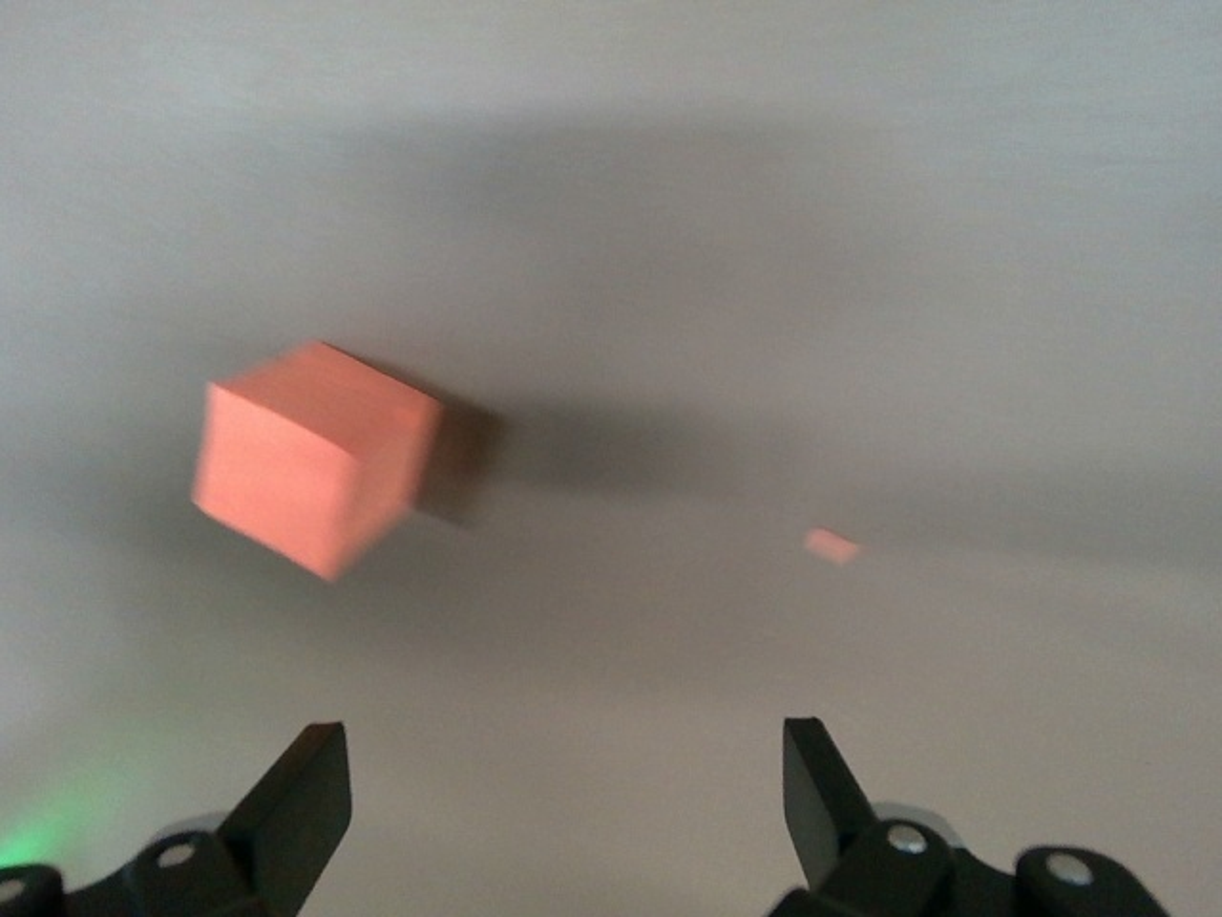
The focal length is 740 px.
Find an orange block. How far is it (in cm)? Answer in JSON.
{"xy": [316, 440], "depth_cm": 25.2}
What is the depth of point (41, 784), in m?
0.508
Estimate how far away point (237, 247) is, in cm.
30.8
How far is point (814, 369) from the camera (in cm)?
26.8
